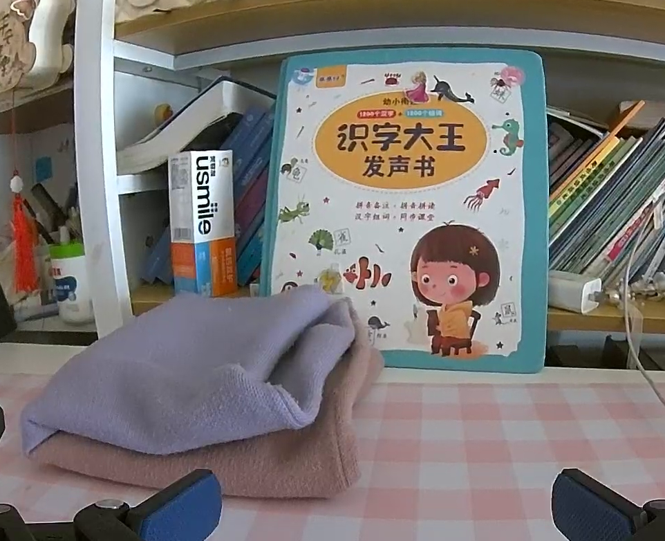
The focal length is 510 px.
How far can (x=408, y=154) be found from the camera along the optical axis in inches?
17.13

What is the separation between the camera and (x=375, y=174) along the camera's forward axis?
44.0 centimetres

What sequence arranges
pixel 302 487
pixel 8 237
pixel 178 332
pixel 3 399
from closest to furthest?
pixel 302 487 → pixel 178 332 → pixel 3 399 → pixel 8 237

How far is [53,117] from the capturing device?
2.403 ft

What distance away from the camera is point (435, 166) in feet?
1.403

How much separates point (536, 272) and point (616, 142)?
17.3 centimetres

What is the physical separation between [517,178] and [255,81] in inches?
15.06

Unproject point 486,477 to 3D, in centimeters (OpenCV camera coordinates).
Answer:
(8.1, 10.9, 25.1)

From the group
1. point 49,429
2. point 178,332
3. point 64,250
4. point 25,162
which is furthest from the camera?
point 25,162

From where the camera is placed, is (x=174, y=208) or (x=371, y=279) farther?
(x=174, y=208)

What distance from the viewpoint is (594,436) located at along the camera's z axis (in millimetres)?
278

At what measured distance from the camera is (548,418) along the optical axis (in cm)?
30.8

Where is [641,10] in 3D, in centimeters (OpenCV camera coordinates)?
(25.6, -24.1, 35.1)

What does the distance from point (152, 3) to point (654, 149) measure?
51.4 centimetres

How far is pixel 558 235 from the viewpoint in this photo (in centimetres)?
46.1

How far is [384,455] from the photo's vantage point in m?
0.281

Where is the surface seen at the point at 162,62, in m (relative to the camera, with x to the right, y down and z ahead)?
(-0.204, -0.251, 0.558)

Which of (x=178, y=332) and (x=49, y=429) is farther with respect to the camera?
(x=178, y=332)

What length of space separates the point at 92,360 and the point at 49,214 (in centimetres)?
54.7

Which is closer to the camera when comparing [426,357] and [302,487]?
[302,487]

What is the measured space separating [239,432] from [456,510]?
4.38 inches

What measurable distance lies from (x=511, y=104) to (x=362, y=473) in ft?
1.082

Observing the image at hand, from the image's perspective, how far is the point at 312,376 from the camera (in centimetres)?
26.4
